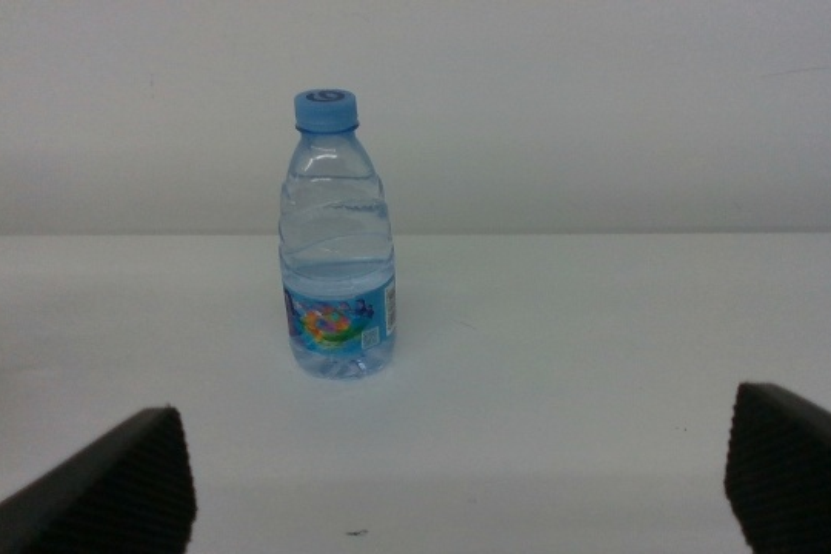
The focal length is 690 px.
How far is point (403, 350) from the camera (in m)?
0.452
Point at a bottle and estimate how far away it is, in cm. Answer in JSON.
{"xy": [334, 225], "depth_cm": 36.1}
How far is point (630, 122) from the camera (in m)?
0.601
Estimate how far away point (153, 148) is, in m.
0.608
